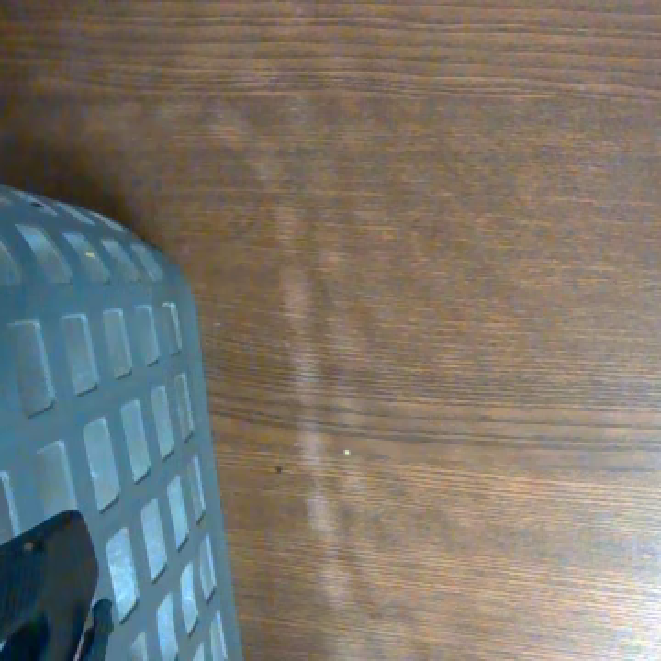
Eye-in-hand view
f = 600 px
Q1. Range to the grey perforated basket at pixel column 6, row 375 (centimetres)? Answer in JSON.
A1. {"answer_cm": 15}

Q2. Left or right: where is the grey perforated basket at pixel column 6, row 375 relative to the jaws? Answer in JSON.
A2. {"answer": "left"}

